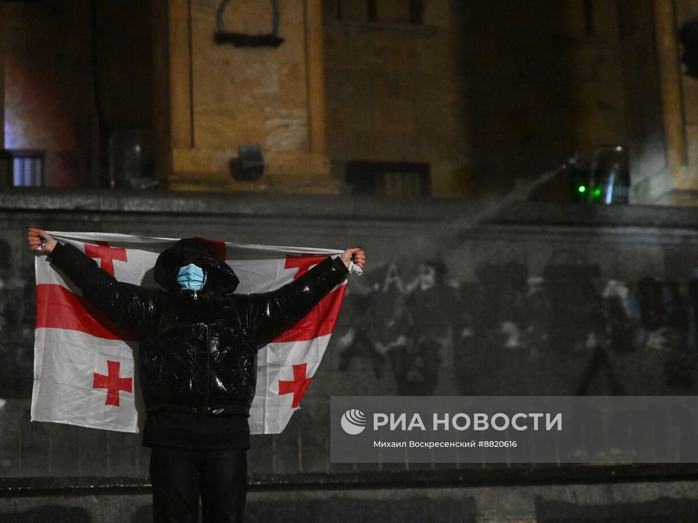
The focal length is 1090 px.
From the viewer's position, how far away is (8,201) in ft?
32.8

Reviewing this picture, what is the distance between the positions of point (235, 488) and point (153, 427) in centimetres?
60

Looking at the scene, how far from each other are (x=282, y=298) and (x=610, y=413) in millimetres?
5127

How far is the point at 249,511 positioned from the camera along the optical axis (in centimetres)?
776

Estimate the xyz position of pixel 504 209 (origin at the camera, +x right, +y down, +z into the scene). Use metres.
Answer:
(1.59, -0.53, 11.14)

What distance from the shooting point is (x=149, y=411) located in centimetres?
646

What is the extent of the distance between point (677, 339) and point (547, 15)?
9080 millimetres

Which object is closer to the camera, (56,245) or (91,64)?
(56,245)

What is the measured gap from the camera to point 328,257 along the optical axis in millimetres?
7561

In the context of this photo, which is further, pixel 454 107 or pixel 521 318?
pixel 454 107

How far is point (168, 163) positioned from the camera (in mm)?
11594

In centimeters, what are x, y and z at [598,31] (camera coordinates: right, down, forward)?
(436, -402, 1909)

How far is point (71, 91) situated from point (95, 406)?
11.2 m

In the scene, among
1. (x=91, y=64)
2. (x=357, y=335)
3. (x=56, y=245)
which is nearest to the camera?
(x=56, y=245)

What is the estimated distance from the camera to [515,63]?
732 inches

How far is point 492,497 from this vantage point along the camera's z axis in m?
8.13

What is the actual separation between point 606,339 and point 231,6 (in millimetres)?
5341

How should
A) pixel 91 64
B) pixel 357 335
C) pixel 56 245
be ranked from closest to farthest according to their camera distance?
1. pixel 56 245
2. pixel 357 335
3. pixel 91 64

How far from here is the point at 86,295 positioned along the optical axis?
22.5ft

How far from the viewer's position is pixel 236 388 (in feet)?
21.2

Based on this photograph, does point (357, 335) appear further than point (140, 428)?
Yes

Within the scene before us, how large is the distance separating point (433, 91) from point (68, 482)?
39.6ft

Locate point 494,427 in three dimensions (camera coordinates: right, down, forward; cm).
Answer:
(134, 153, 1003)
